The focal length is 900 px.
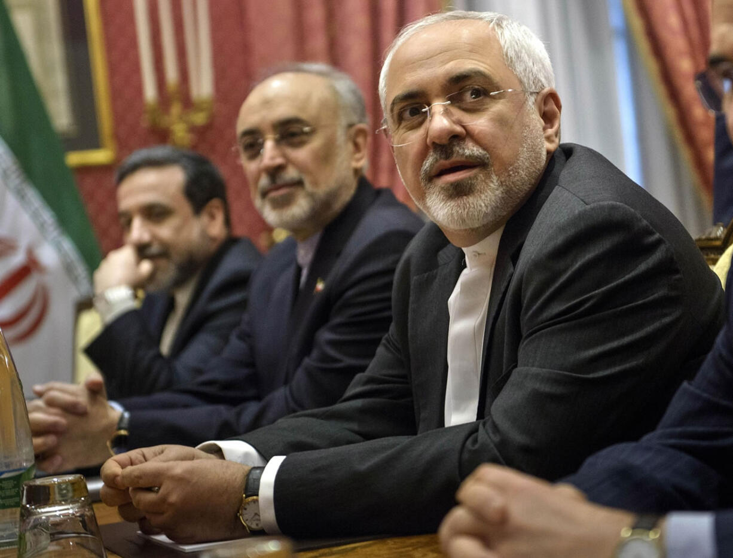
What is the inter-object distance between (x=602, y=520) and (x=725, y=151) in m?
1.95

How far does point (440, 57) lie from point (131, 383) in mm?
2002

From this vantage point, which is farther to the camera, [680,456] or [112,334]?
[112,334]

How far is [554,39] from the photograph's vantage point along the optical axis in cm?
443

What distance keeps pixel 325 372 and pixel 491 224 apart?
914 mm

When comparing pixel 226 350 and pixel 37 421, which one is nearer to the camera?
pixel 37 421

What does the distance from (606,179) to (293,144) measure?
5.93 ft

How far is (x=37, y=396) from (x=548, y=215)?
1746 millimetres

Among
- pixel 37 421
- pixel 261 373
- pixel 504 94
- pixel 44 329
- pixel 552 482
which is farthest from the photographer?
pixel 44 329

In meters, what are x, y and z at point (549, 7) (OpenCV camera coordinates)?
(0.91, -1.35, 4.46)

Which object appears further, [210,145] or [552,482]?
[210,145]

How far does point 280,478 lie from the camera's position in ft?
5.29

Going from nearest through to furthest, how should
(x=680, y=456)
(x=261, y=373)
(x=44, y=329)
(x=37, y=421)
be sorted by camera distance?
(x=680, y=456), (x=37, y=421), (x=261, y=373), (x=44, y=329)

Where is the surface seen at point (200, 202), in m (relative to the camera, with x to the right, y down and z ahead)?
(-0.79, -0.37, 4.29)

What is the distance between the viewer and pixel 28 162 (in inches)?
174

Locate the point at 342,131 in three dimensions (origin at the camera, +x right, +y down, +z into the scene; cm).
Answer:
(-9, -55, 338)

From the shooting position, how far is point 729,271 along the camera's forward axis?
1411 mm

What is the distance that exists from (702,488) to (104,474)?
1.08 metres

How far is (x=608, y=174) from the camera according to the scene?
68.7 inches

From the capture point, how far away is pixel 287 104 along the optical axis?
10.9ft

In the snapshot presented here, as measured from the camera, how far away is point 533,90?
202cm

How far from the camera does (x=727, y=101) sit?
4.45 ft

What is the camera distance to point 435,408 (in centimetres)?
197
